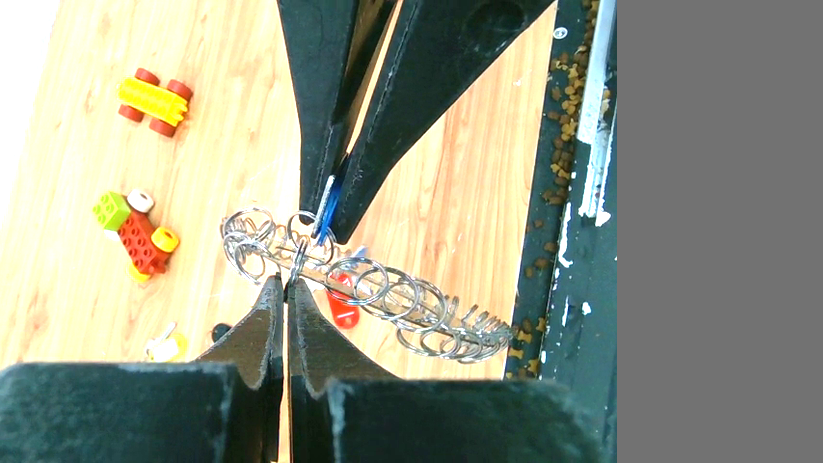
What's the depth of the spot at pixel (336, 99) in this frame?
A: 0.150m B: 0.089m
B: 0.089m
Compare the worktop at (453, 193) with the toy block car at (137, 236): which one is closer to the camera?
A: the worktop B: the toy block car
A: the worktop
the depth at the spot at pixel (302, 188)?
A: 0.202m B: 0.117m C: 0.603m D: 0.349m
B: 0.117m
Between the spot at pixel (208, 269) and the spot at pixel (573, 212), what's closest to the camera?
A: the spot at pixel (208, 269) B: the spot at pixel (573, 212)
B: the spot at pixel (573, 212)
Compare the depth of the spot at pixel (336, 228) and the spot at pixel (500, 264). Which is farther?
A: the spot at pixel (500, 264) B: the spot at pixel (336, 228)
A: the spot at pixel (500, 264)
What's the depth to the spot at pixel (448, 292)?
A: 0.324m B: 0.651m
A: 0.324m
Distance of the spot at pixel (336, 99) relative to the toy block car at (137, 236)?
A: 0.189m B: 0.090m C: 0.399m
C: 0.399m
